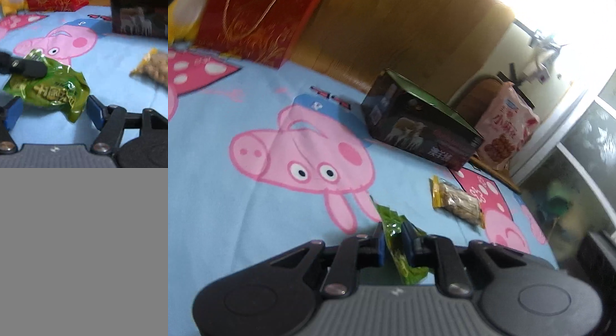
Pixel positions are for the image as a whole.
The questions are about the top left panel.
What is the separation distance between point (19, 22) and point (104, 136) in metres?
0.46

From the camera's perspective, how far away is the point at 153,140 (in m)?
0.06

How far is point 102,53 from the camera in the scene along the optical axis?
0.766 feet

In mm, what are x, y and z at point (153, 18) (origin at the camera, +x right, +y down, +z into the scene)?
(117, -100, 231)

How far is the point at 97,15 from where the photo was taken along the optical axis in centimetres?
38.5

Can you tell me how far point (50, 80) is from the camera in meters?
0.14

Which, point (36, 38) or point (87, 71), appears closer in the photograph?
point (87, 71)

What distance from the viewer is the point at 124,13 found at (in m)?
0.25

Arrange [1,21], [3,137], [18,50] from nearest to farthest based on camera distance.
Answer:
[3,137] < [18,50] < [1,21]

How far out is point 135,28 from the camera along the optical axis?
0.26 m

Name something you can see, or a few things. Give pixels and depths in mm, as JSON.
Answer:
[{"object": "dark box", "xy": [164, 17], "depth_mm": 220}]

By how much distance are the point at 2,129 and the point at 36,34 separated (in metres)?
0.30

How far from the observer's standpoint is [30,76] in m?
0.14

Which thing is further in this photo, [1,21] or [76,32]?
[1,21]

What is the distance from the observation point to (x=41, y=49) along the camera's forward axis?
270 millimetres

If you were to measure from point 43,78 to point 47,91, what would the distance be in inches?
0.59

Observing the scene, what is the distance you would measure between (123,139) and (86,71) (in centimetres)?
10.9

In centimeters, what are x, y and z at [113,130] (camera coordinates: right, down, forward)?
(1.5, 2.3, 7.6)
